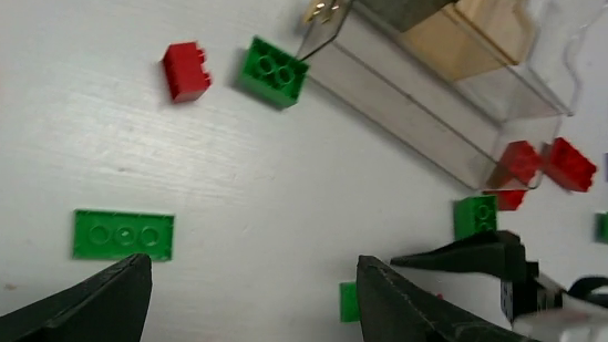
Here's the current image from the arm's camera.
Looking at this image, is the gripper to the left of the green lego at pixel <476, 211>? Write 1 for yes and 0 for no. 1
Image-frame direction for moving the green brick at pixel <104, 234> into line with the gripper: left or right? right
